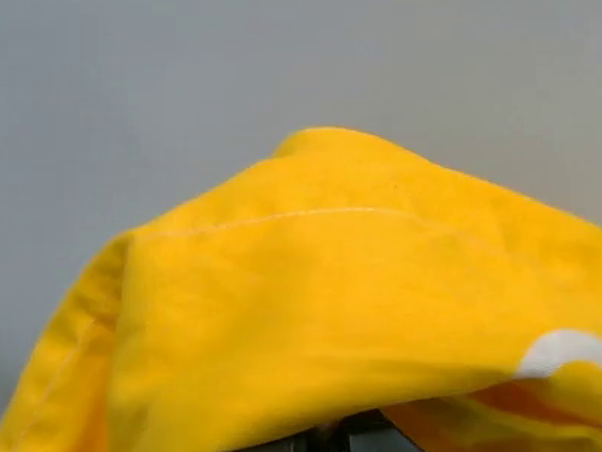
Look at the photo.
Q1. In this picture, how far from the camera is the spot at pixel (159,329)?
[A] 6cm
[B] 10cm
[C] 19cm
[D] 3cm
A1. B

Q2. From where this photo was taken, how far away is the spot at pixel (47,222)?
[A] 71cm
[B] 43cm
A2. A

Q3. Find the distance between the spot at pixel (515,122) and the camera.
[A] 48cm
[B] 5cm
[C] 10cm
[D] 22cm
A3. A

Q4. Okay, the spot at pixel (529,75) versus the spot at pixel (9,325): which one's closer to the camera?
[A] the spot at pixel (9,325)
[B] the spot at pixel (529,75)
A4. B

Q5. Estimate depth: the spot at pixel (458,95).
[A] 70cm
[B] 48cm
A5. B

Q6. I need the actual distance from the spot at pixel (9,325) to the spot at pixel (529,75), not the on-screen one.
[A] 19cm
[B] 9cm
[C] 77cm
[D] 38cm
A6. C

Q7. The spot at pixel (146,8) is how far from the camera?
[A] 51cm
[B] 28cm
[C] 175cm
[D] 95cm
A7. A

Q8. Estimate the real-world distance between the spot at pixel (47,222) and the spot at pixel (159,329).
[A] 95cm
[B] 195cm
[C] 67cm
[D] 136cm
A8. C

